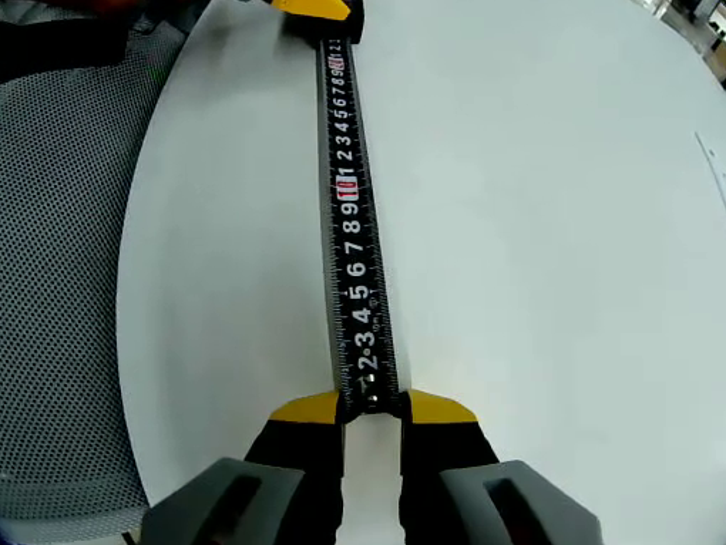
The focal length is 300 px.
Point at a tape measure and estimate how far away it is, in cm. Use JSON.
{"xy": [356, 282], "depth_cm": 12.3}
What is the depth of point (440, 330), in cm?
13.5
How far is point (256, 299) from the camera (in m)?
0.139
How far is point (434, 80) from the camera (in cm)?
18.0
